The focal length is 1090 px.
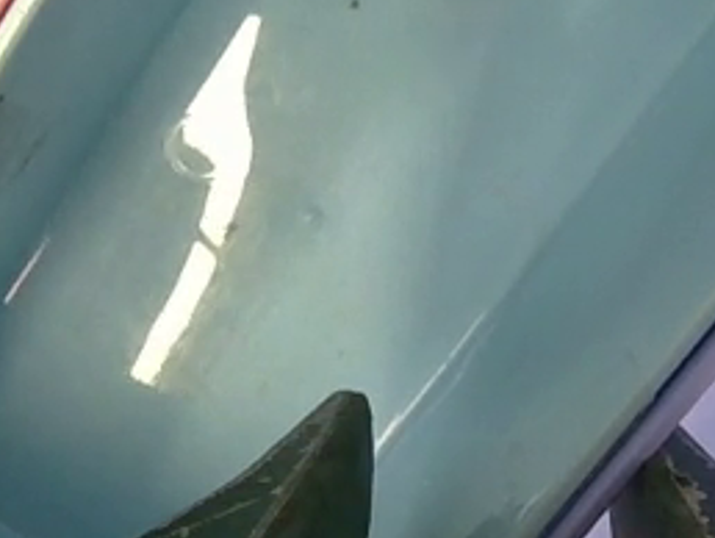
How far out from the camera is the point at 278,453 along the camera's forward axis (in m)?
0.119

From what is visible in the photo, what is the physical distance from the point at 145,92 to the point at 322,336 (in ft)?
0.156

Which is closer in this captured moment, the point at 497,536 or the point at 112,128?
the point at 497,536

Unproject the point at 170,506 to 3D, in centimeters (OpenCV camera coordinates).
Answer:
(-3.1, 4.1, 19.2)

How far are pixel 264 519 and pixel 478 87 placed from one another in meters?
0.092

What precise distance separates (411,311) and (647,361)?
7.2 centimetres

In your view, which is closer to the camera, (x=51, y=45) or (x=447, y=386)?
(x=51, y=45)

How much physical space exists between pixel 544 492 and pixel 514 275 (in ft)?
0.214

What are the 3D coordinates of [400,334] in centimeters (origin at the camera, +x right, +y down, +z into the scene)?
(0.7, 1.1, 18.1)

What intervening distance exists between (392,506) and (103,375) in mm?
53

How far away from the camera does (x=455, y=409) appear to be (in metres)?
0.174

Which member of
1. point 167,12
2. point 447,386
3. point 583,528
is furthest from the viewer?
point 447,386

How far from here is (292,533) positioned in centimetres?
9.6

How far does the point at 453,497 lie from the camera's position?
148 mm

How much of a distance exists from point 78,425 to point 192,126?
5.4cm

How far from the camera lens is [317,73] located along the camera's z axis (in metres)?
0.171

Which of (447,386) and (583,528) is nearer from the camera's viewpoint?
(583,528)

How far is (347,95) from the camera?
0.172 meters

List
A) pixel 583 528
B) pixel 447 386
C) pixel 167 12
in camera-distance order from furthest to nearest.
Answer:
pixel 447 386
pixel 167 12
pixel 583 528

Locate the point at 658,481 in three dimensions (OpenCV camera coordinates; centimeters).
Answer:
(3.0, 2.1, 10.5)

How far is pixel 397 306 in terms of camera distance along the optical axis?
0.180 metres

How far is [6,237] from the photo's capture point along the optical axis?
0.157 metres

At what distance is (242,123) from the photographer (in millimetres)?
174
